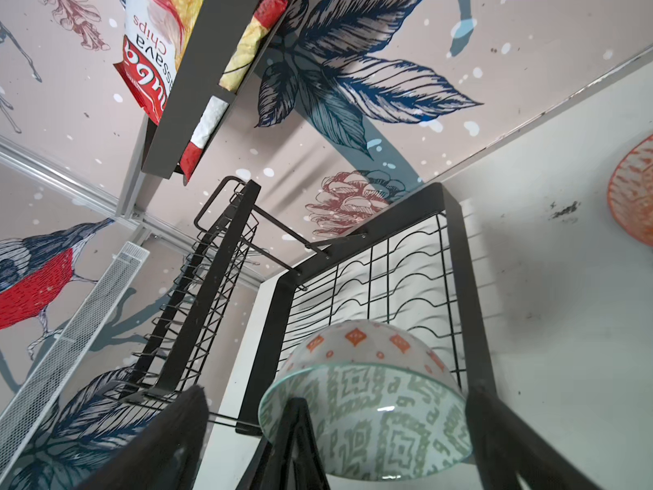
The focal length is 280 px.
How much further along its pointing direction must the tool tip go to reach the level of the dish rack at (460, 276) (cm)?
18.0

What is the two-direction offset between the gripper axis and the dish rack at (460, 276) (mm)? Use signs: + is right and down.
(+134, +73)

